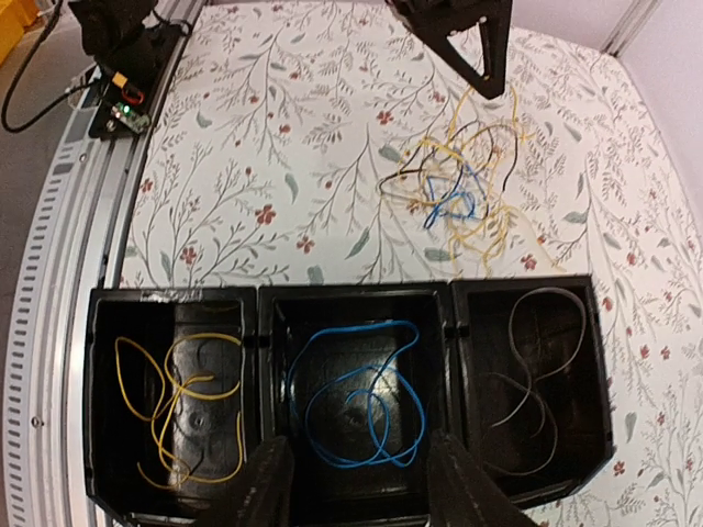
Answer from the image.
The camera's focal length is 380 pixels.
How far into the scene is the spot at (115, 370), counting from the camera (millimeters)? Maybe 219 mm.
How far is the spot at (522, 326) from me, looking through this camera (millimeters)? Somewhere near 303 mm.
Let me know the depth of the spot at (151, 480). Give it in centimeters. Roughly 23.2 cm.
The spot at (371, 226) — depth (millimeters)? 329 mm from the camera.
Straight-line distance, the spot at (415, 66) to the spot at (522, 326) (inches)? Straight line: 12.6 in.
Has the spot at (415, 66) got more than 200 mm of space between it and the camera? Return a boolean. True
